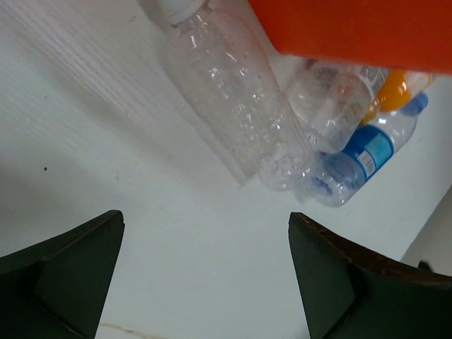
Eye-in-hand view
**Question:** What side-to-side motion aligns the claw with the bottle seen at (x=224, y=76) (meters)?
**Answer:** The lateral shift required before the jaws line up with the bottle seen at (x=224, y=76) is 0.013 meters right.

**Question:** the blue cap less than 0.99 meters from the end effector fingertips
Reply YES or NO.
**Answer:** YES

**Question:** fingertips to the bottle seen at (x=224, y=76), forward component along the approach axis only (meters)?
**Answer:** The approach-axis offset between the TCP and the bottle seen at (x=224, y=76) is 0.171 meters.

